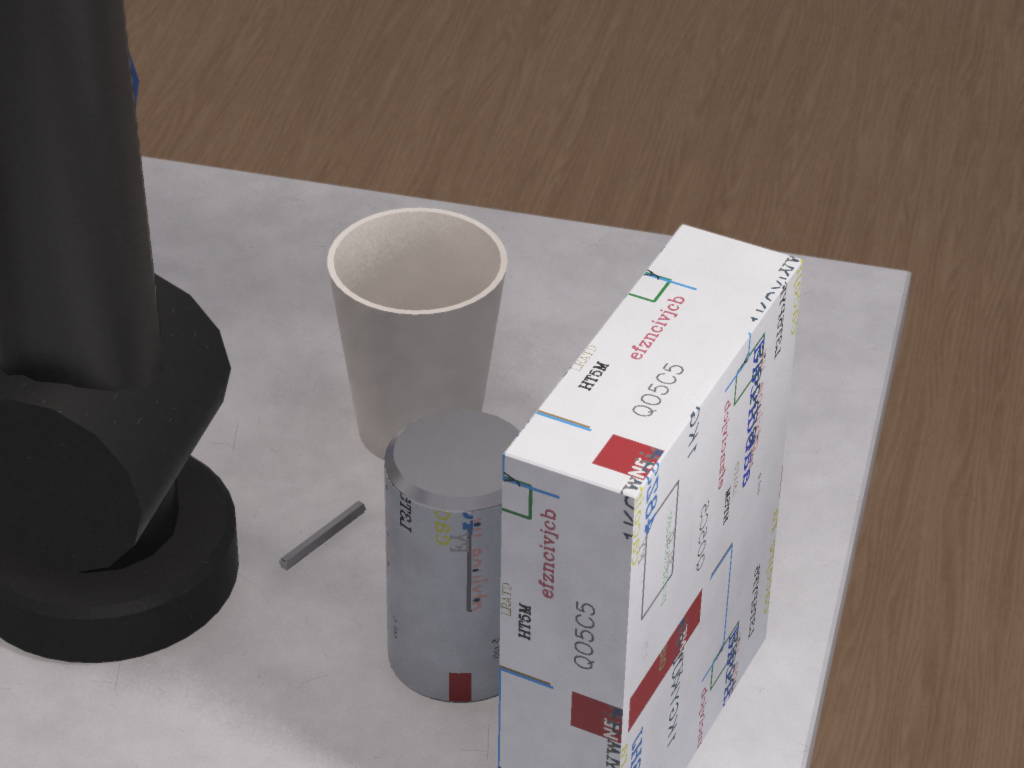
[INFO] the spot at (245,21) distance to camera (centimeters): 307
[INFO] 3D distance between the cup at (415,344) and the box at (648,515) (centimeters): 29
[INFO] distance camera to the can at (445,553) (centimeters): 118
